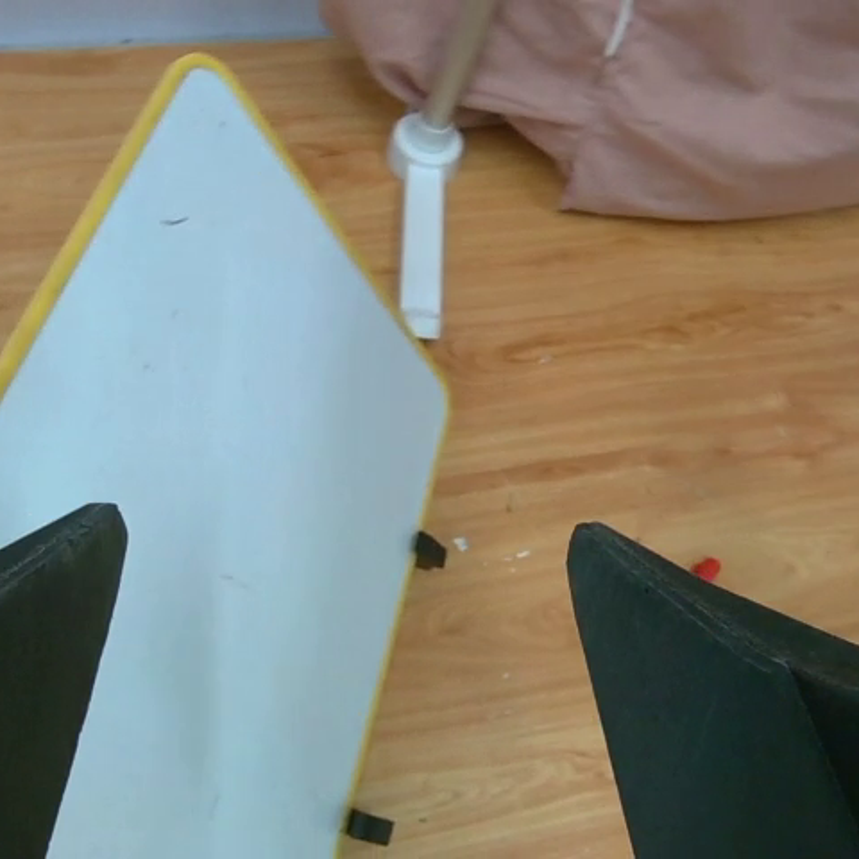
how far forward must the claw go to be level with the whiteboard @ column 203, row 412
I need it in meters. I'd say 0.130 meters.
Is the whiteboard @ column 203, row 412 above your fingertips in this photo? Yes.
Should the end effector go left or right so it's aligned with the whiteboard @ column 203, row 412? Left, as far as I can tell.
